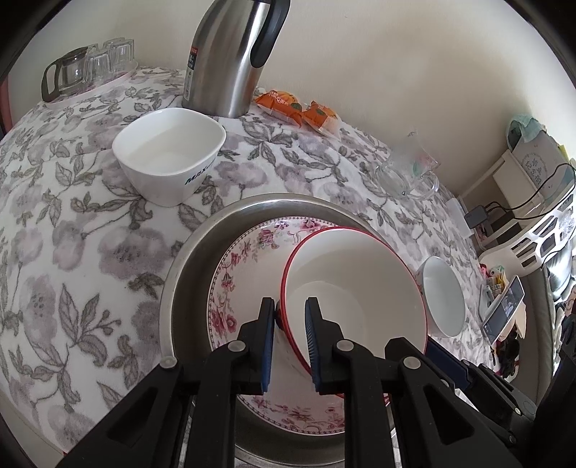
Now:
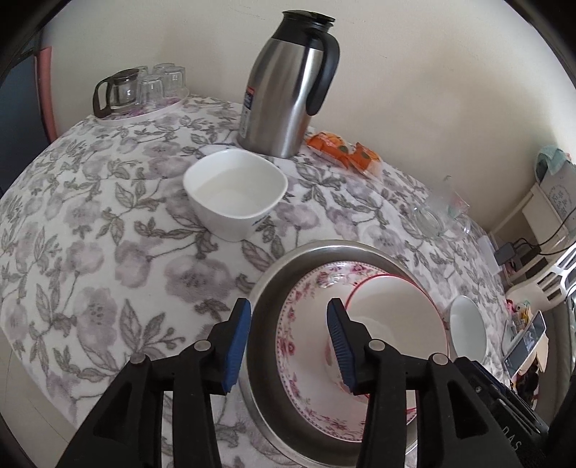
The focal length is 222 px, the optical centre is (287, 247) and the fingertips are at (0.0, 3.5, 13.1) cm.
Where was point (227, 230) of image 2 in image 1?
[163, 194]
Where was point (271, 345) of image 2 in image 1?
[203, 320]
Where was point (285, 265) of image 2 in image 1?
[218, 223]
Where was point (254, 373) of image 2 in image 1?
[186, 354]
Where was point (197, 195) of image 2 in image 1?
[129, 160]
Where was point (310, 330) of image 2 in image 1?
[255, 301]
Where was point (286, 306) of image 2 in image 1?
[218, 272]
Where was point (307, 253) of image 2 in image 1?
[246, 208]
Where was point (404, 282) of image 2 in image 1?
[364, 235]
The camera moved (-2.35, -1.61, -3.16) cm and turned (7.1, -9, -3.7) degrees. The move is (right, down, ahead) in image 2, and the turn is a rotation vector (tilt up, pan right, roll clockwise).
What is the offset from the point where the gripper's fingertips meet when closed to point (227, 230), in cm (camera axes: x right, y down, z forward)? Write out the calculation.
Match in image 1: (163, 194)
Lens distortion: too large to triangulate
Estimated depth: about 23.2 cm
Right of the camera = (x - centre x) * depth / focal length = (227 - 287) * 23.2 / 222 = -6.3 cm
Down from the camera = (y - centre y) * depth / focal length = (230 - 247) * 23.2 / 222 = -1.8 cm
From the fingertips = (right, down, depth) - fingertips = (-6.3, -1.8, 23.2) - (0.0, 3.5, 13.1) = (-6.3, -5.3, 10.1) cm
Between the fingers? no
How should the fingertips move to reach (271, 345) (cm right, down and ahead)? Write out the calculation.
Match in image 1: (203, 320)
Lens distortion: too large to triangulate
Estimated depth: about 15.3 cm
Right of the camera: about -1.1 cm
Down from the camera: about 7.2 cm
From the fingertips = (right, down, depth) - fingertips = (-1.1, 7.2, 15.3) - (0.0, 3.5, 13.1) = (-1.1, 3.7, 2.2) cm
Between the fingers? no
